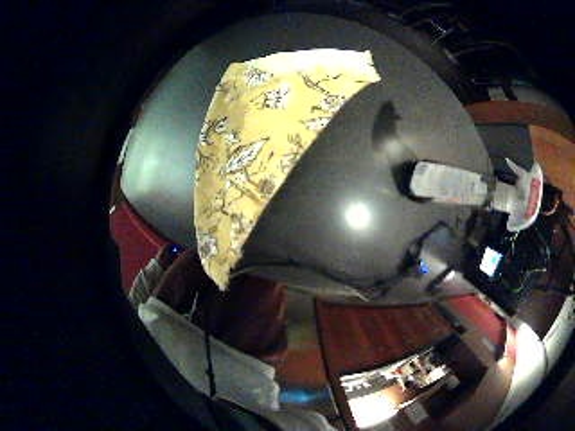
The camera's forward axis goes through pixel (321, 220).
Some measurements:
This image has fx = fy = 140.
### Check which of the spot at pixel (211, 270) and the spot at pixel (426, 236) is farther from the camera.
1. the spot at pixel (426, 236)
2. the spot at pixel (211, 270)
1

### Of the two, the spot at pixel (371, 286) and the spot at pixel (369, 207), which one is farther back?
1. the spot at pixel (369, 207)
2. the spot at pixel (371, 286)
2

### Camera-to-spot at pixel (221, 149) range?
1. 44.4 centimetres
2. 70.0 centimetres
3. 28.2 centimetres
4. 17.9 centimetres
4

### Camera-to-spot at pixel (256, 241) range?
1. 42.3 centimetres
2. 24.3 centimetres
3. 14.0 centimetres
2

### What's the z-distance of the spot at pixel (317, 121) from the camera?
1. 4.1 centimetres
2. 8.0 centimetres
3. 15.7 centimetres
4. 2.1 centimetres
3

